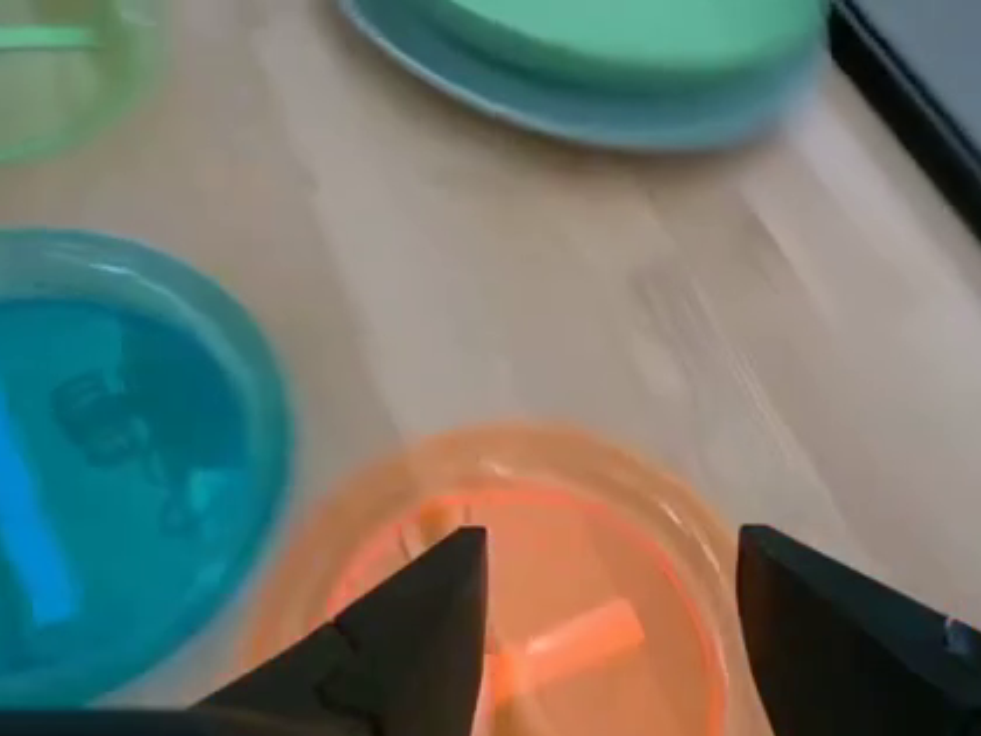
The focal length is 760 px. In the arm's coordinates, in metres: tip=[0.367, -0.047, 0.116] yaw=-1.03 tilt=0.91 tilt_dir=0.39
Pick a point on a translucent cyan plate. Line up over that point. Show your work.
Translucent cyan plate: at (43, 440)
Going straight down, the gripper lands at: (485, 712)
Gap right in the picture ≈ -0.137 m
Gap up in the picture ≈ 0.071 m
Picture right, in the arm's axes = (cos(yaw), sin(yaw)) = (cos(-1.03), sin(-1.03)) = (0.515, -0.857)
Picture up, in the arm's axes = (-sin(yaw), cos(yaw)) = (0.857, 0.515)
Move = gap right × picture right + gap up × picture up = -0.137 × (0.515, -0.857) + 0.071 × (0.857, 0.515) = (-0.010, 0.154) m
New position = tip + move = (0.367, -0.047) + (-0.010, 0.154) = (0.357, 0.107) m
Distance to move = √((-0.010)² + 0.154²) = 0.154 m
Lined up before moving (within 0.02 m)? 0.154 ≥ 0.02, so no
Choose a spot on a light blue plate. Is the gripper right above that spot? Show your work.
Light blue plate: at (697, 120)
Going straight down, the gripper lands at: (485, 712)
Gap right in the picture ≈ 0.082 m
Gap up in the picture ≈ 0.249 m
Picture right, in the arm's axes = (cos(yaw), sin(yaw)) = (cos(-1.03), sin(-1.03)) = (0.515, -0.857)
Picture up, in the arm's axes = (-sin(yaw), cos(yaw)) = (0.857, 0.515)
Move = gap right × picture right + gap up × picture up = 0.082 × (0.515, -0.857) + 0.249 × (0.857, 0.515) = (0.256, 0.058) m
New position = tip + move = (0.367, -0.047) + (0.256, 0.058) = (0.623, 0.011) m
Distance to move = √(0.256² + 0.058²) = 0.262 m
Lined up (within 0.02 m)? 0.262 ≥ 0.02, so no
